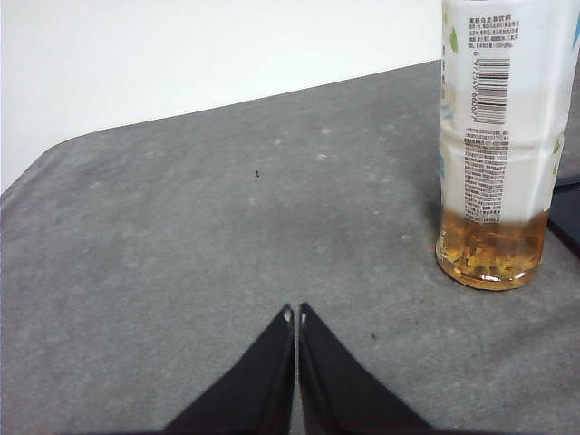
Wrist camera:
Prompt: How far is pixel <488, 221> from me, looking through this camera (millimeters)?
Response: 252 millimeters

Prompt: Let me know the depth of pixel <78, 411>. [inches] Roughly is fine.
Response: 10 inches

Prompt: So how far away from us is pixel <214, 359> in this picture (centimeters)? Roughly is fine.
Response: 27 centimeters

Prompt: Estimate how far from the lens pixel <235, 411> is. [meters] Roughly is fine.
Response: 0.07 meters

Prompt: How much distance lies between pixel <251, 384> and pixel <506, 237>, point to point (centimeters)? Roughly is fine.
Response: 22 centimeters

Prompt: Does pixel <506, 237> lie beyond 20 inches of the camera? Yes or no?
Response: No

